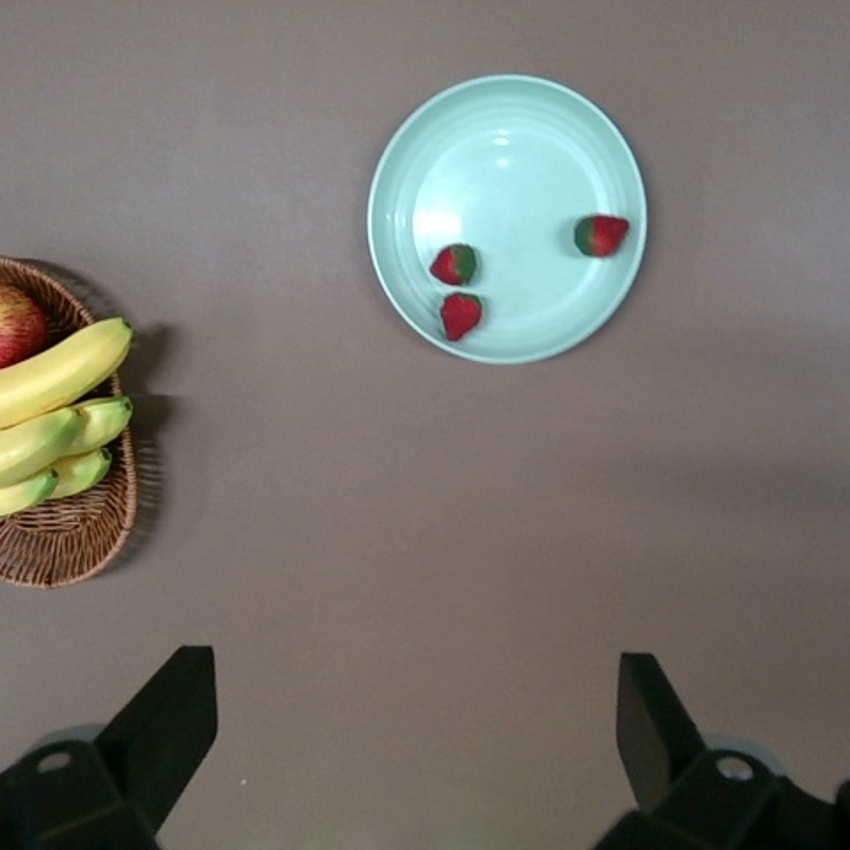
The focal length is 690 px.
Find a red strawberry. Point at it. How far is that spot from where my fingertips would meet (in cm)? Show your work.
Where the fingertips would meet: at (417, 692), depth ≈ 16.4 cm
Red strawberry: at (599, 234), depth ≈ 47.7 cm
Forward = object depth − fingertip depth = 47.7 − 16.4 = 31.3 cm
Right of the fingertips ≈ 10.7 cm
Down from the fingertips ≈ -20.0 cm
Straight-line distance = √(forward² + right² + down²) = √(31.3² + 10.7² + (-20.0)²) = 38.7 cm
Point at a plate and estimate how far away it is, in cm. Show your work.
Position in the image: (496, 167)
Edge pixels: (508, 75), (508, 362)
Span in pixels = 362 − 75 = 287 px
Real span ≈ 19.8 cm
Depth = focal length × real span ÷ span in pixels = 690 × 19.8 ÷ 287 = 47.6 cm
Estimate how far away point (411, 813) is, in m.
0.643
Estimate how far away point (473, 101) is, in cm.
48.1
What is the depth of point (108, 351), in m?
0.501
